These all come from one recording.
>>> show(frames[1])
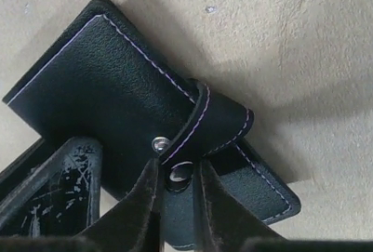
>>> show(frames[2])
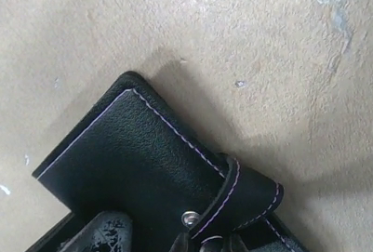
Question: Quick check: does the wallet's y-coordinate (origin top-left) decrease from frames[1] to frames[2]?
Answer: No

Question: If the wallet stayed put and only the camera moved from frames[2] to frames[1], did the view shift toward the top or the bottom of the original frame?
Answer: The bottom

